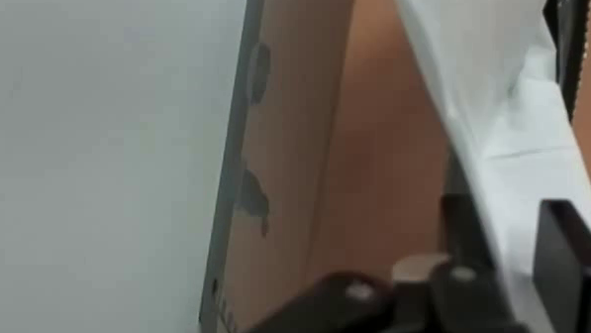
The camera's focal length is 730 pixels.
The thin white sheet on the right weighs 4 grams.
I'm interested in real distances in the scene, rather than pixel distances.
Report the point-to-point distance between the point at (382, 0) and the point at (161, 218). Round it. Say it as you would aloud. Sixteen centimetres.
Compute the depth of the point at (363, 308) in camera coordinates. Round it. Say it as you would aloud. Eleven centimetres.
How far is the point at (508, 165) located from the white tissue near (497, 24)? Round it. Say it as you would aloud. Four centimetres.
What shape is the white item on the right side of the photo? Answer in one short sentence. It is a long strip that runs down at a slant.
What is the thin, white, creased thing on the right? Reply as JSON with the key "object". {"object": "tissue or paper"}
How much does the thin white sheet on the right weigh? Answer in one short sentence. It weighs 4 grams.
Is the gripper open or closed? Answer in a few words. Open, with its fingers apart.
